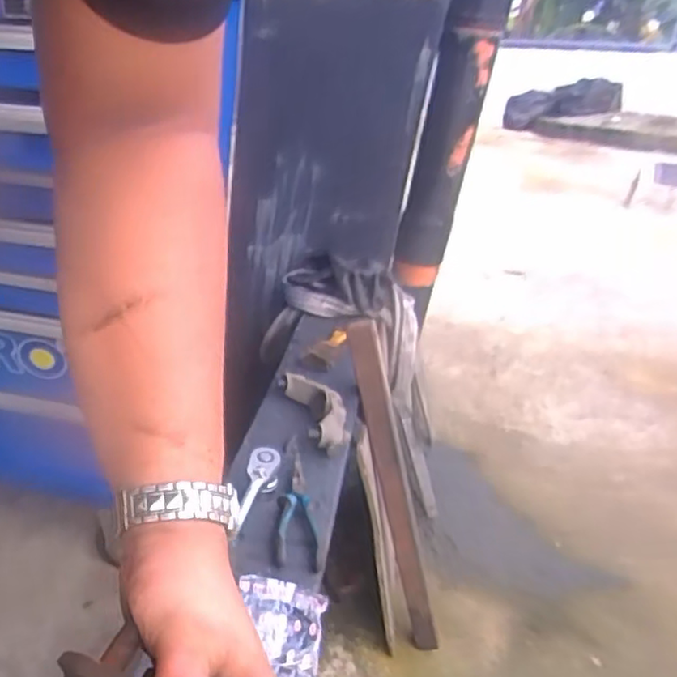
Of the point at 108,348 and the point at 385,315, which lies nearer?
the point at 108,348

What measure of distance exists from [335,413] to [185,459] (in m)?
0.580

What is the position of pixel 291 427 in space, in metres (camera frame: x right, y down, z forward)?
(-0.068, 0.123, 0.858)

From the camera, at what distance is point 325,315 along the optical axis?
1.304 m

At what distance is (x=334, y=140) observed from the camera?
4.494ft

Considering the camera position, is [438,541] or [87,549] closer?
[87,549]

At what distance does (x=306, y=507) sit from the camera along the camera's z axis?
0.705 m

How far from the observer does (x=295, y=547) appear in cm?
65.5

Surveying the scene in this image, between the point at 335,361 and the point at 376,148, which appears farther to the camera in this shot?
the point at 376,148

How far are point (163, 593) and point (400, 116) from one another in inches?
46.74

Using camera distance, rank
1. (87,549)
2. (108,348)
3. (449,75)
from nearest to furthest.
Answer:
(108,348) → (87,549) → (449,75)

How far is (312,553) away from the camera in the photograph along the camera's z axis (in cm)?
64.7

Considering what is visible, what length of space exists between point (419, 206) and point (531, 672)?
0.960m

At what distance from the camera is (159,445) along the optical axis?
294 mm

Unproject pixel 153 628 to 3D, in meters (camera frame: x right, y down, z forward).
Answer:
(-0.075, 0.120, 0.237)

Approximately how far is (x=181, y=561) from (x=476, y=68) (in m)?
1.356

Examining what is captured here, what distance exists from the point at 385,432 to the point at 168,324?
0.742 meters

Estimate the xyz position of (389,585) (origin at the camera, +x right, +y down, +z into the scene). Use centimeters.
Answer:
(8.3, 43.7, 111.1)

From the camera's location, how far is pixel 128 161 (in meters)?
0.323

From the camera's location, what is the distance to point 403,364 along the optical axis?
4.300 ft

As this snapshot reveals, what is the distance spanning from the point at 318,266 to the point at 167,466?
3.511 ft

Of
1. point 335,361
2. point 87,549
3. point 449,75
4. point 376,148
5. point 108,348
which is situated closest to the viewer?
point 108,348

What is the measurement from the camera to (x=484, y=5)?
1.422m
